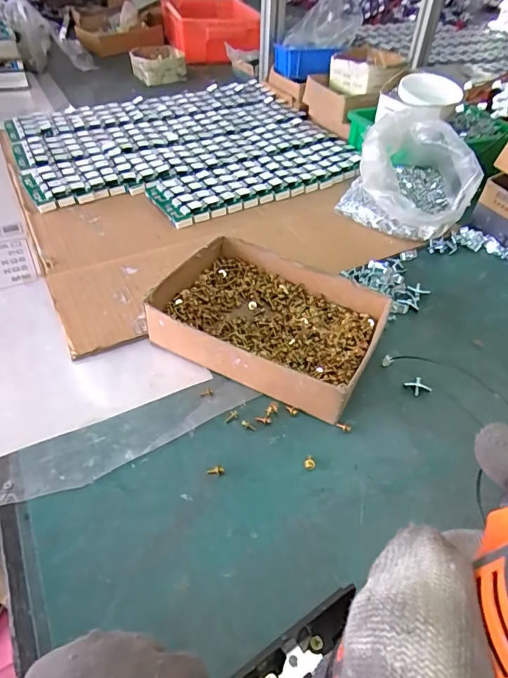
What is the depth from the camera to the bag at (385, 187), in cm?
60.1
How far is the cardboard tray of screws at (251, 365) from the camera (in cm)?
44.6
